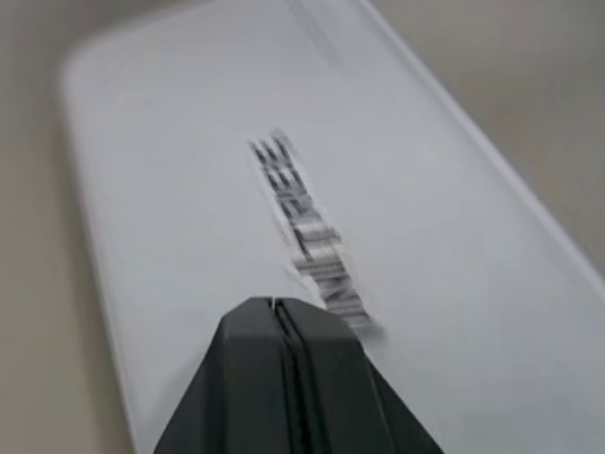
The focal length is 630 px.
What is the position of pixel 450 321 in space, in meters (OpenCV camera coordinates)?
(0.023, 0.015, 0.103)

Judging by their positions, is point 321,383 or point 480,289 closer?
point 321,383

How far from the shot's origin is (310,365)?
0.230 ft

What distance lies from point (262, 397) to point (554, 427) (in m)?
0.049

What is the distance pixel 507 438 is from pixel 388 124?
65 mm

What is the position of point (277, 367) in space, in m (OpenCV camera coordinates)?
(-0.003, 0.016, 0.069)

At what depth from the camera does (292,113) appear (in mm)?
133

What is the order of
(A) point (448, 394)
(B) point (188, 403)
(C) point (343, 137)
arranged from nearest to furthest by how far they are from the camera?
(B) point (188, 403), (A) point (448, 394), (C) point (343, 137)

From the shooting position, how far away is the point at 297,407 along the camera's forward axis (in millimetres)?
65

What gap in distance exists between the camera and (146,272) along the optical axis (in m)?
0.116

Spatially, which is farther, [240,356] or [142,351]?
[142,351]

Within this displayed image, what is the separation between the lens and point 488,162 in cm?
12.3

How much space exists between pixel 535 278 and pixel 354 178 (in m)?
0.036

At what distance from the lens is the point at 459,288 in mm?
106

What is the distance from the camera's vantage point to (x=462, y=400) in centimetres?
9.5

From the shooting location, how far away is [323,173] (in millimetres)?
123

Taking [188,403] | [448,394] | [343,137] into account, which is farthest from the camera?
[343,137]

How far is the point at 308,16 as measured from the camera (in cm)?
15.3

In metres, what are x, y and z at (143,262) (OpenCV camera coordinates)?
(-0.030, 0.007, 0.118)

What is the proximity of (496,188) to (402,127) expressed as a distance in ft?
0.072

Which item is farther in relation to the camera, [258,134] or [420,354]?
[258,134]
